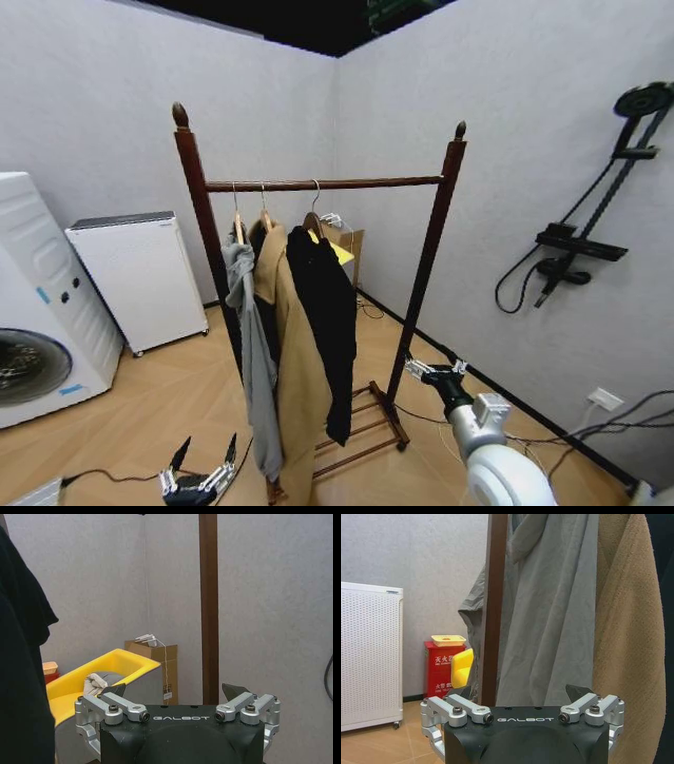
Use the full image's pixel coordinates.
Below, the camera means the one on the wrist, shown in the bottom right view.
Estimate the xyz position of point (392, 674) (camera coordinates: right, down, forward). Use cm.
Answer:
(-87.8, 24.7, 153.9)

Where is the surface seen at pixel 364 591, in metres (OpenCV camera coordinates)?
(-0.948, -0.335, 1.343)

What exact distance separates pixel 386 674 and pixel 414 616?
57.6 cm

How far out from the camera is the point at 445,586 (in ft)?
6.343

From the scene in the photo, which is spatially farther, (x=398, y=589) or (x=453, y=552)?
(x=453, y=552)

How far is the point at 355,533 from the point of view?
153.1cm

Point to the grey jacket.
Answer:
[549, 618]

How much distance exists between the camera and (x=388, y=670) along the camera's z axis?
1518 mm

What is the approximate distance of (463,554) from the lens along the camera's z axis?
6.448 ft

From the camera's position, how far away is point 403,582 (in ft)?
5.756

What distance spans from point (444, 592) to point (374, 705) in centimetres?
111.2

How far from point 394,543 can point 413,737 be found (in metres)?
1.551

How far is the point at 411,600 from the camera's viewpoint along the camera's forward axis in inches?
70.95

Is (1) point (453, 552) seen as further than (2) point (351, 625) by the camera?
Yes

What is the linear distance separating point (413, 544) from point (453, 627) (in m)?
0.798

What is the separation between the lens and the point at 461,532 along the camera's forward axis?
1916 millimetres

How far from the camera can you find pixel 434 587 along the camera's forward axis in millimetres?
1884

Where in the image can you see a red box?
(442, 667)
